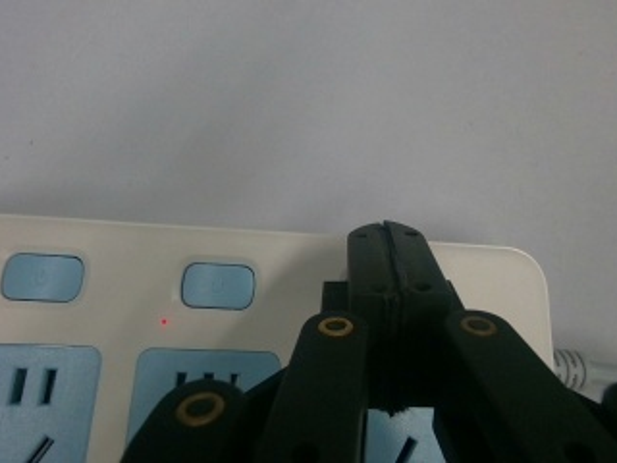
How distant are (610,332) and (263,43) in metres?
0.17

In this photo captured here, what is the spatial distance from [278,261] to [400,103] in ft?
0.27

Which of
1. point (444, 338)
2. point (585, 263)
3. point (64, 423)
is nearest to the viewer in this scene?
point (444, 338)

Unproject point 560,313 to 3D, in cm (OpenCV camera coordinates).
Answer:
(9.0, 3.0, 14.3)

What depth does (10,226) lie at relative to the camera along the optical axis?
11.0 centimetres

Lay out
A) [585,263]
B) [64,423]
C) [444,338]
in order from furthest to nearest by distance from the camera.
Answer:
[585,263], [64,423], [444,338]

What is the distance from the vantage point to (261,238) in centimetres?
11.8

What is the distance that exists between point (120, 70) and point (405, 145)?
0.345 feet

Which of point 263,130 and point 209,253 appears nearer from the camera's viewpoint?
point 209,253

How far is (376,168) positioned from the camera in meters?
0.15

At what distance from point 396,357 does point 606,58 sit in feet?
0.57

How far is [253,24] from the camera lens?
0.16 metres

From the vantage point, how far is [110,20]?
157mm

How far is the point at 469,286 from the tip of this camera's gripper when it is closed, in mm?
28

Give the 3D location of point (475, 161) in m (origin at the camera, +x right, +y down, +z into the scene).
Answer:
(0.063, -0.027, 0.154)

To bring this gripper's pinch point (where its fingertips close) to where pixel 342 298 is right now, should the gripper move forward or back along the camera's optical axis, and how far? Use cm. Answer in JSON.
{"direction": "back", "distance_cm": 2.4}

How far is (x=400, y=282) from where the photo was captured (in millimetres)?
79

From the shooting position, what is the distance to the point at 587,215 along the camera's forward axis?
151 mm

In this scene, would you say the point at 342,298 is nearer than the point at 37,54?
Yes

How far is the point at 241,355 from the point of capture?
0.11 meters

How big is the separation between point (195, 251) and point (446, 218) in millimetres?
87

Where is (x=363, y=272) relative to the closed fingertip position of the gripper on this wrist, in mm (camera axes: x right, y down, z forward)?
(-8, 1, -29)

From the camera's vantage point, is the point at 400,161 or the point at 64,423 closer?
the point at 64,423

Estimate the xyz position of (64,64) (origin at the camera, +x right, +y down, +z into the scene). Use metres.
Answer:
(-0.084, -0.058, 0.152)

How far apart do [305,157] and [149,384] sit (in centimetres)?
8.7

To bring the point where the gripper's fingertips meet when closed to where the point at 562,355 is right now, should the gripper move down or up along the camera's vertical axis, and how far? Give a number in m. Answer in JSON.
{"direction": "down", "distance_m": 0.029}

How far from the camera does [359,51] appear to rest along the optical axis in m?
0.16
